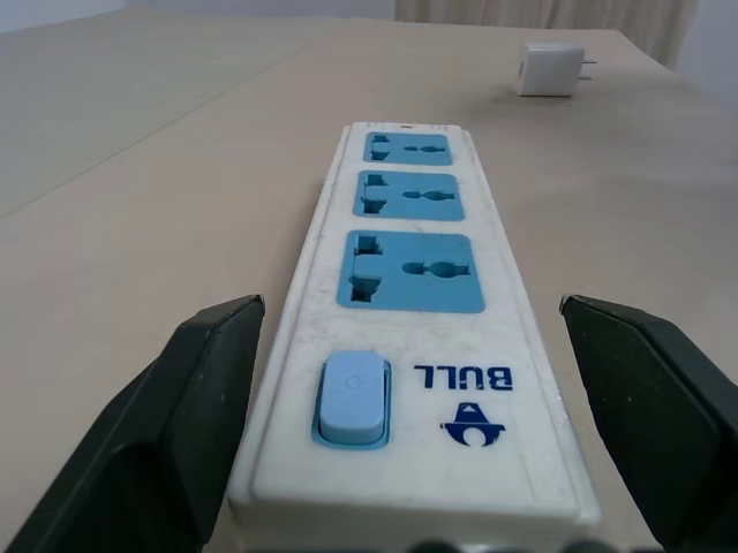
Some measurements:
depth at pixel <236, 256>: 18.4 cm.
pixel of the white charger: <552, 69>
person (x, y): No person visible.
